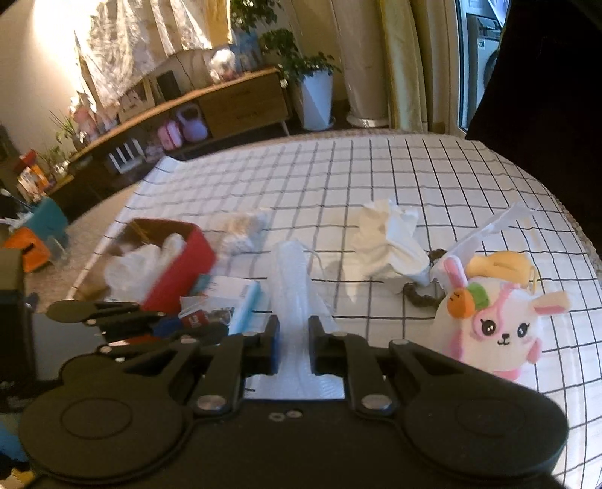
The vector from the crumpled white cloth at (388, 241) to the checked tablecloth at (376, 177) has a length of 20.0 centimeters.
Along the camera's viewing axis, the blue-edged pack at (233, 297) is 31.8 centimeters out.
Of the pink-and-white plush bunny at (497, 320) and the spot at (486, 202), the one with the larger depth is the spot at (486, 202).
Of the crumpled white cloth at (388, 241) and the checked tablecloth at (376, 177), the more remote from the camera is the checked tablecloth.
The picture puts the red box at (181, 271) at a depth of 33.6 centimeters.
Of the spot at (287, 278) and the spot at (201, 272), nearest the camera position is the spot at (287, 278).
